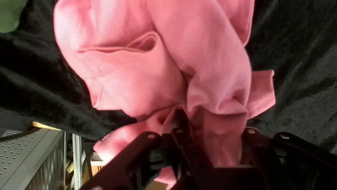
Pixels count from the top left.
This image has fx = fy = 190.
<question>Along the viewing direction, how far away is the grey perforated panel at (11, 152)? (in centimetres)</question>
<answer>93.5 cm.</answer>
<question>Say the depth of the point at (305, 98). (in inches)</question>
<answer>7.0 in.</answer>
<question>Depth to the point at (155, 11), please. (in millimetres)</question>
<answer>115 mm.</answer>
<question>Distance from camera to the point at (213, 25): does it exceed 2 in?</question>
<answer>Yep.</answer>
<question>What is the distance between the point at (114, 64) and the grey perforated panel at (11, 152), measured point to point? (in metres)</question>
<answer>1.122 m.</answer>
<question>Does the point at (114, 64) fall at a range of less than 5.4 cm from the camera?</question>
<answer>Nope.</answer>
